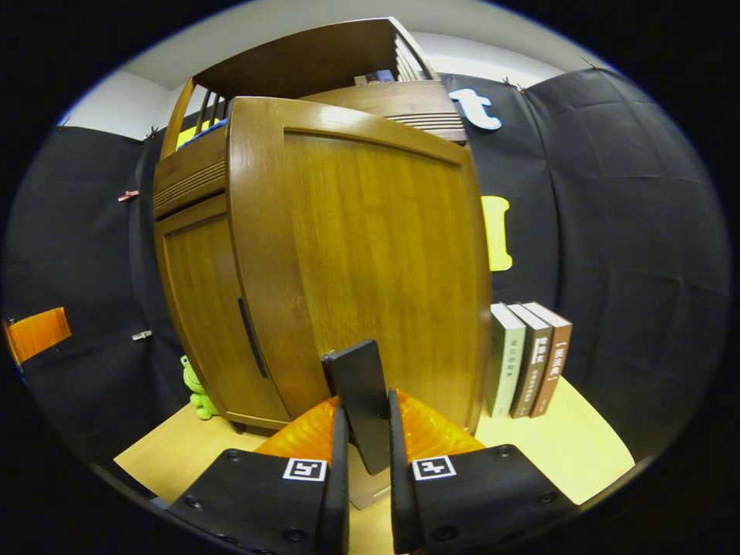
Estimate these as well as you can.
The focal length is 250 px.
From where the camera stands, is the surface at 329,196 or the books at 531,356 closer? surface at 329,196
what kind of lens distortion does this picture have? strong fisheye, with dark rounded edges
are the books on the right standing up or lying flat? standing upright
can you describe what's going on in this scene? a gripper with small black and white markers on it is in front of a brown wooden cabinet, with a dark flat piece between its fingers. a few books stand to the right and a green frog-like toy sits to the left on a light wooden surface. black cloth hangs around the back, with a blue letter t and a yellow letter shape on it.
The surface at 335,263 — depth, in cm? Number only. 15.2
